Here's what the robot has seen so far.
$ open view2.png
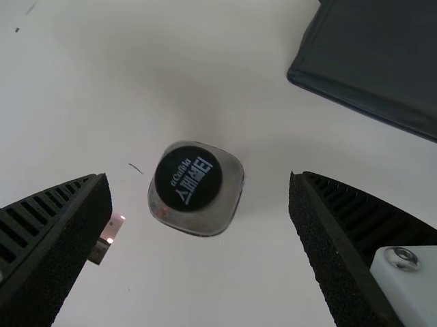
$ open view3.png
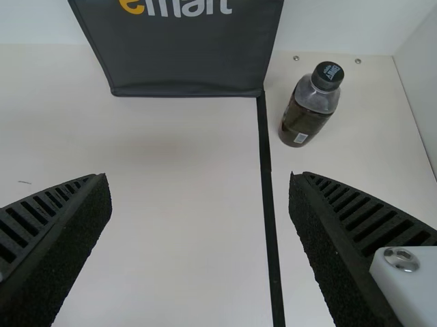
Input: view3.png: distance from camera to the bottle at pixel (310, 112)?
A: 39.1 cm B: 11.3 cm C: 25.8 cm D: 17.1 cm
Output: A
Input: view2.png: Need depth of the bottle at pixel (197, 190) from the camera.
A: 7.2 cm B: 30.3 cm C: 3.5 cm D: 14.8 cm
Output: D
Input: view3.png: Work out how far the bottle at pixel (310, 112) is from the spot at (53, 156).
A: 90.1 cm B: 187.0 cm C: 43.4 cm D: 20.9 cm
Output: C
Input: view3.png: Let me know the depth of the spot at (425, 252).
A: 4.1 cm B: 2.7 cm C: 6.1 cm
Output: C
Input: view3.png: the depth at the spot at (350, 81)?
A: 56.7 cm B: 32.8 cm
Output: A
